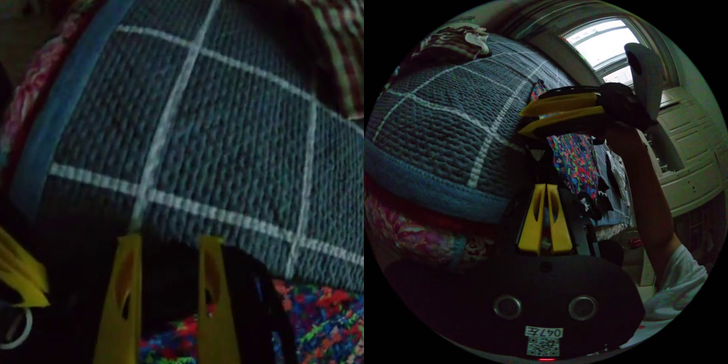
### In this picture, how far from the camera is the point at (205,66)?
337 millimetres

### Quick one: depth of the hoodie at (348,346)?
254 millimetres

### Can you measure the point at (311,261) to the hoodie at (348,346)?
163 millimetres

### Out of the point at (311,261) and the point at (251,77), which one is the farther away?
The point at (251,77)

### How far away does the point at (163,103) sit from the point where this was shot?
304 millimetres

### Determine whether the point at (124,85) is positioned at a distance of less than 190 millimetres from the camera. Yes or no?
No

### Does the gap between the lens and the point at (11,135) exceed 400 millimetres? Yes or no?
No

